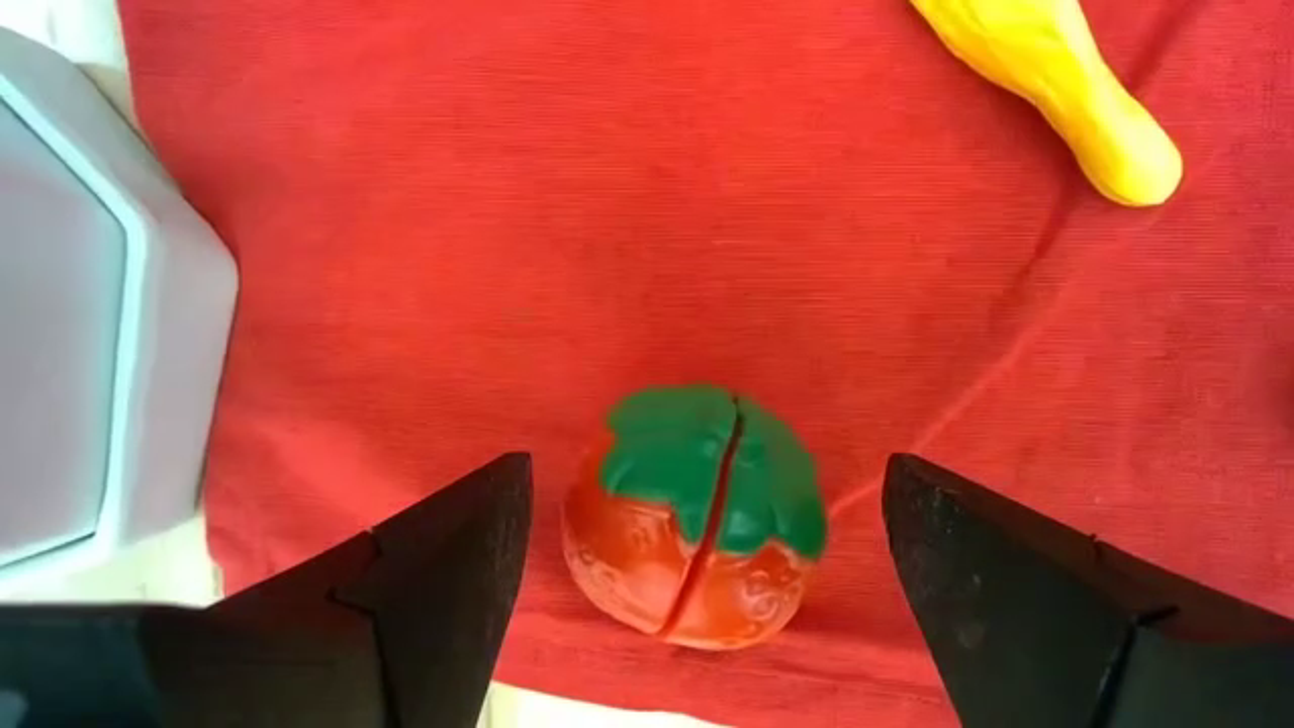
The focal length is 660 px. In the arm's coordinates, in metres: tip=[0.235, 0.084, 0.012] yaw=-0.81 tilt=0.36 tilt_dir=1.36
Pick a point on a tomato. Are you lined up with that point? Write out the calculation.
Tomato: pixel (694, 520)
Where the gripper would land: (713, 485)
Offset right in the image ≈ 0.000 m
Offset up in the image ≈ 0.001 m
Image right, in the arm's axes = (cos(yaw), sin(yaw)) = (cos(-0.81), sin(-0.81)) = (0.689, -0.724)
Image up, in the arm's axes = (-sin(yaw), cos(yaw)) = (0.724, 0.689)
Move = offset right × image right + offset up × image up = 0.000 × (0.689, -0.724) + 0.001 × (0.724, 0.689) = (0.001, 0.001) m
Goal = tip + move = (0.235, 0.084) + (0.001, 0.001) = (0.236, 0.085) m
Distance to move = √(0.001² + 0.001²) = 0.001 m
Lined up (within 0.02 m)? 0.001 < 0.02, so yes
